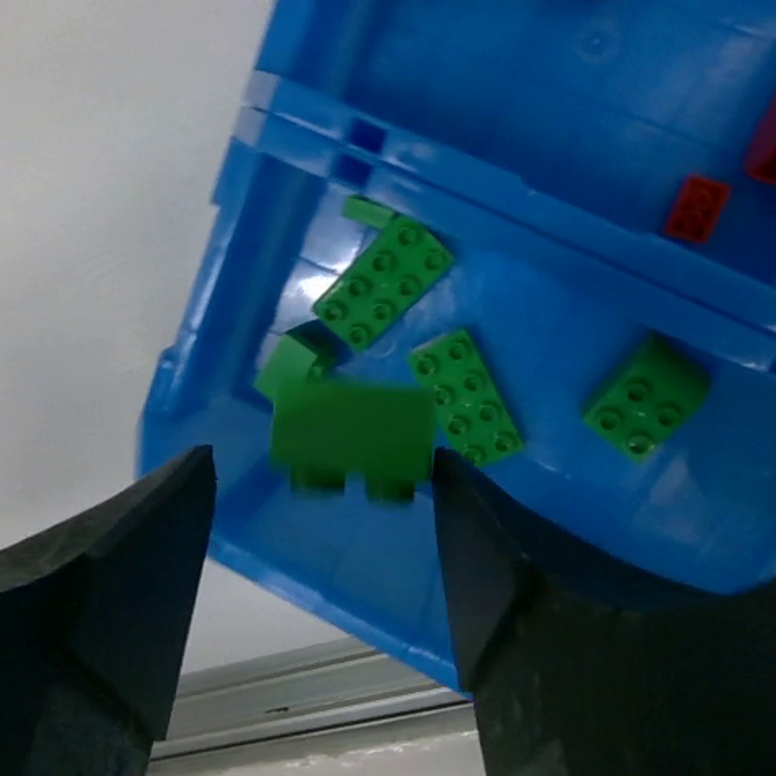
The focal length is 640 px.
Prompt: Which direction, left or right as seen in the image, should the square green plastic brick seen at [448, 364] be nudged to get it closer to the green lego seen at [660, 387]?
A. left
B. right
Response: B

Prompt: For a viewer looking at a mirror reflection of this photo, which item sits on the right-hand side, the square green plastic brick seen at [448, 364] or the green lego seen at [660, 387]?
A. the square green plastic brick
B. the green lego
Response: A

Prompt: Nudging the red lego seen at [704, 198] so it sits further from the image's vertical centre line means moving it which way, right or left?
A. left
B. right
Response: B

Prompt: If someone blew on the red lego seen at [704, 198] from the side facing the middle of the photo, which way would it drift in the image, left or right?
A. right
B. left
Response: A

